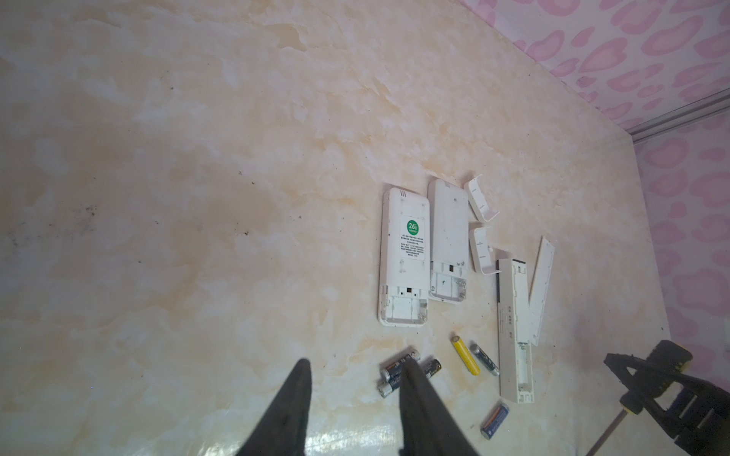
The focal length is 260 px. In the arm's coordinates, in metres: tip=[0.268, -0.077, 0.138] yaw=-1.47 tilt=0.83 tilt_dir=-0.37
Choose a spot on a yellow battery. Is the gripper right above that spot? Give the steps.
Yellow battery: pixel (466, 355)
Spot straight below the gripper: (282, 335)
Gap right in the picture ≈ 0.195 m
Gap up in the picture ≈ -0.031 m
Picture right, in the arm's axes = (cos(yaw), sin(yaw)) = (cos(-1.47), sin(-1.47)) = (0.101, -0.995)
Picture up, in the arm's axes = (-sin(yaw), cos(yaw)) = (0.995, 0.101)
Move = gap right × picture right + gap up × picture up = 0.195 × (0.101, -0.995) + (-0.031) × (0.995, 0.101) = (-0.011, -0.197) m
New position = tip + move = (0.268, -0.077) + (-0.011, -0.197) = (0.257, -0.274) m
Length of the move = √((-0.011)² + (-0.197)²) = 0.197 m
Lined up (within 0.02 m)? 0.197 ≥ 0.02, so no
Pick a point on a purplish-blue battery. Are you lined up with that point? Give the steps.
Purplish-blue battery: pixel (494, 420)
Spot straight below the gripper: (282, 335)
Gap right in the picture ≈ 0.230 m
Gap up in the picture ≈ -0.095 m
Picture right, in the arm's axes = (cos(yaw), sin(yaw)) = (cos(-1.47), sin(-1.47)) = (0.101, -0.995)
Picture up, in the arm's axes = (-sin(yaw), cos(yaw)) = (0.995, 0.101)
Move = gap right × picture right + gap up × picture up = 0.230 × (0.101, -0.995) + (-0.095) × (0.995, 0.101) = (-0.071, -0.238) m
New position = tip + move = (0.268, -0.077) + (-0.071, -0.238) = (0.197, -0.315) m
Length of the move = √((-0.071)² + (-0.238)²) = 0.248 m
Lined up (within 0.02 m)? 0.248 ≥ 0.02, so no
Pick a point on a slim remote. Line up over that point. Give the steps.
Slim remote: pixel (513, 327)
Spot straight below the gripper: (282, 335)
Gap right in the picture ≈ 0.262 m
Gap up in the picture ≈ -0.006 m (as if seen from straight overhead; perspective puts the point's pixel above the landing spot)
Picture right, in the arm's axes = (cos(yaw), sin(yaw)) = (cos(-1.47), sin(-1.47)) = (0.101, -0.995)
Picture up, in the arm's axes = (-sin(yaw), cos(yaw)) = (0.995, 0.101)
Move = gap right × picture right + gap up × picture up = 0.262 × (0.101, -0.995) + (-0.006) × (0.995, 0.101) = (0.020, -0.261) m
New position = tip + move = (0.268, -0.077) + (0.020, -0.261) = (0.288, -0.338) m
Length of the move = √(0.020² + (-0.261)²) = 0.262 m
Lined up already (within 0.02 m)? 0.262 ≥ 0.02, so no
